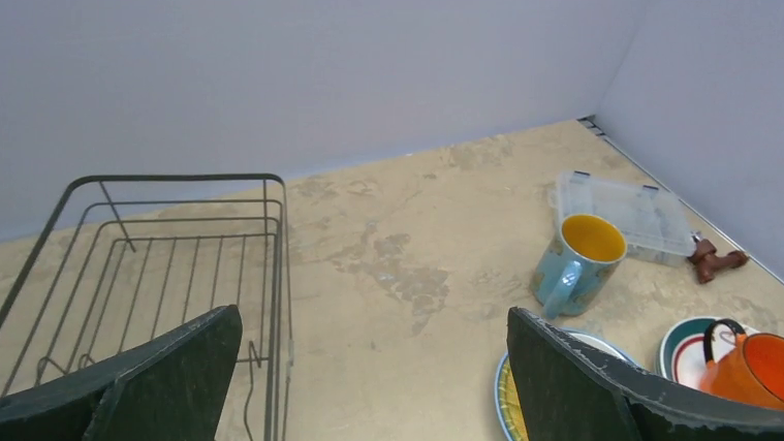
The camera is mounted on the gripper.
Suppose a check flags an error unless the cup sits right of the gripper from the camera's view. Would the check pass?
Yes.
If a curtain were drawn across the photo starting from the right edge, would the cup be hidden before the centre is?
Yes.
